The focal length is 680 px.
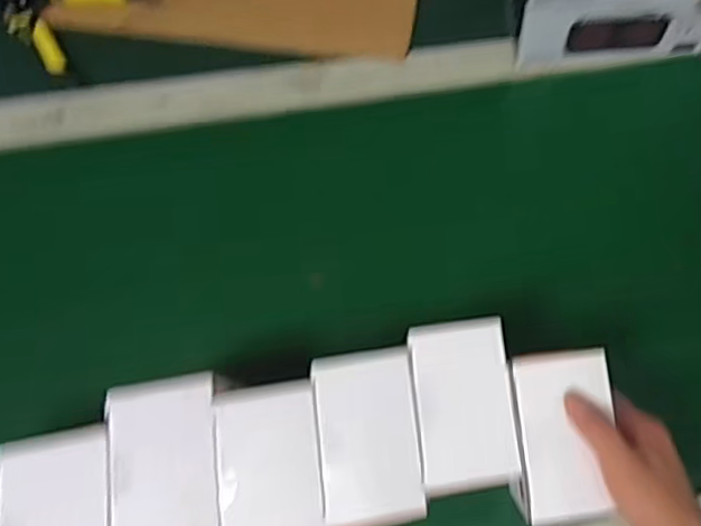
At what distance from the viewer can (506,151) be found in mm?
604

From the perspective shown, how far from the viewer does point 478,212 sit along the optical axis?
1.978 feet

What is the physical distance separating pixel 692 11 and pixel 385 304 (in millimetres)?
384

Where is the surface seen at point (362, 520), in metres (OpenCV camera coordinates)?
(0.012, 0.154, 0.438)

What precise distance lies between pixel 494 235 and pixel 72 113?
39.6cm

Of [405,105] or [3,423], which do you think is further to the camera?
[3,423]

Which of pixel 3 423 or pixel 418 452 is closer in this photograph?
pixel 418 452

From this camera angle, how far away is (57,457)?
0.47 metres

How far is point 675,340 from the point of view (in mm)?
566

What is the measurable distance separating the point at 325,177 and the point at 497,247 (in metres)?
0.17

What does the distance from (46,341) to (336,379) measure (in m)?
0.66

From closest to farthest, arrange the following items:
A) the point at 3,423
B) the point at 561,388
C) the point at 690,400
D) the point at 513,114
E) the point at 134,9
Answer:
1. the point at 561,388
2. the point at 690,400
3. the point at 513,114
4. the point at 134,9
5. the point at 3,423

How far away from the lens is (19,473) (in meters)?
0.47

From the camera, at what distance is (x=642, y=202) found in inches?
22.92

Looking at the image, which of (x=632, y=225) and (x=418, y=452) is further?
(x=632, y=225)

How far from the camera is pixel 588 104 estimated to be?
600mm

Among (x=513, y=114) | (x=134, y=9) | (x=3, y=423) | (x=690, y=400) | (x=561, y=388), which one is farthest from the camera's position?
(x=3, y=423)

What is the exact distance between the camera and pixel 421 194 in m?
0.60

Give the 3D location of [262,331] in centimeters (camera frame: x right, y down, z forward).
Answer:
(-6.2, 5.1, 56.2)

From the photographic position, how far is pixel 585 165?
1.945ft

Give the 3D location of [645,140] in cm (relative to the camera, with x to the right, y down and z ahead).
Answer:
(27.5, -11.3, 58.1)

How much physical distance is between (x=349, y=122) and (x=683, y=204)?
313 mm

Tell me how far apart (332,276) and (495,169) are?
0.573 feet
